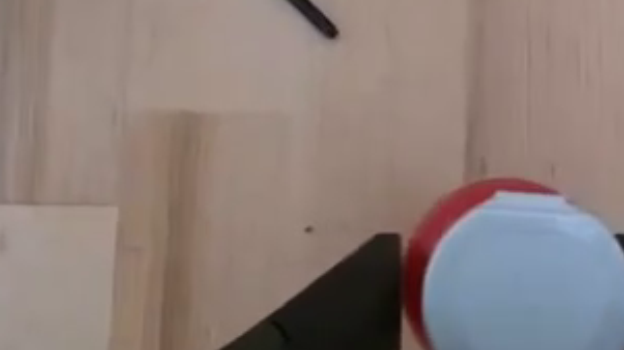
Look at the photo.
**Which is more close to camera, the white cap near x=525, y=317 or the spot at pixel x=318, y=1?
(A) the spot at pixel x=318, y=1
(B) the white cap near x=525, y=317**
(B)

